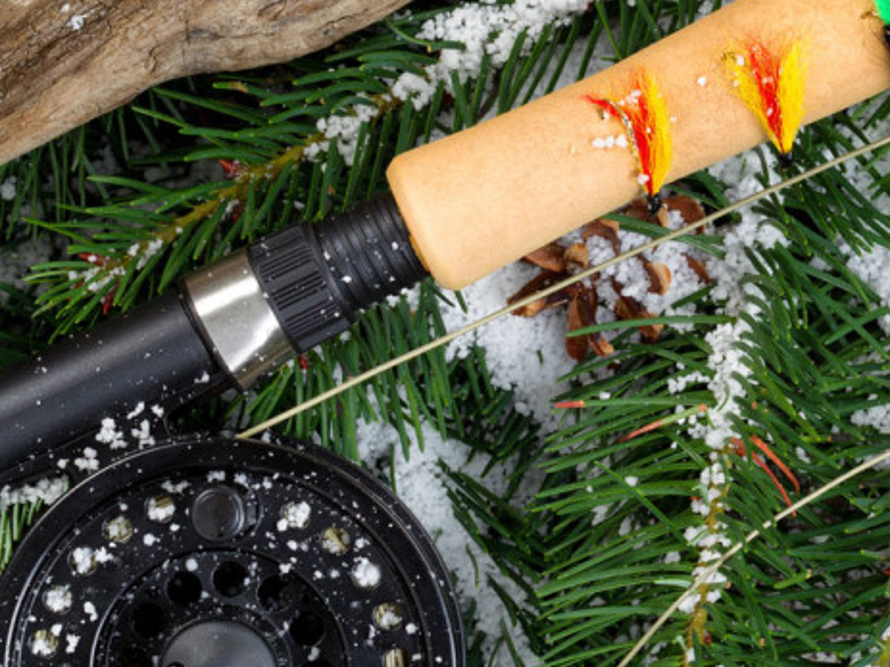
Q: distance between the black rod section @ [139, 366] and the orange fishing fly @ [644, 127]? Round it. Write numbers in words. Ten centimetres.
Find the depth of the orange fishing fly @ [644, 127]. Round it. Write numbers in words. Thirty centimetres.
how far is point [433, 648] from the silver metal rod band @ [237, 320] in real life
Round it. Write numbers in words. Seven centimetres.
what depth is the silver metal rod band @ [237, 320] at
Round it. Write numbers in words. Thirty-two centimetres.
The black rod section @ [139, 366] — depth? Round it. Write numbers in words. Thirty-two centimetres.
